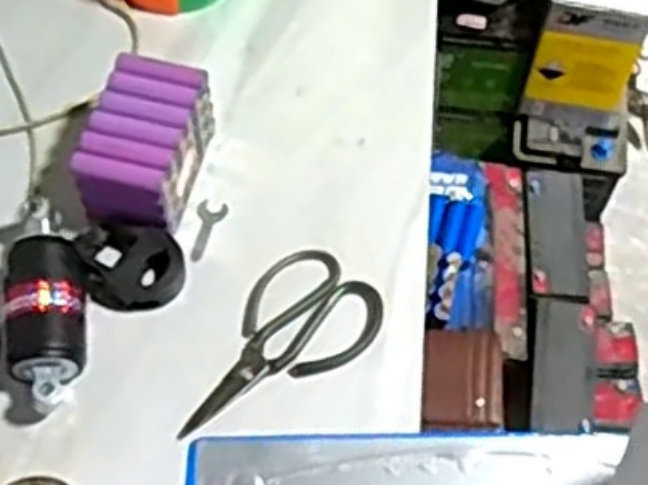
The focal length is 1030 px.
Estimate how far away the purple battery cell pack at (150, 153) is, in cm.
75.5
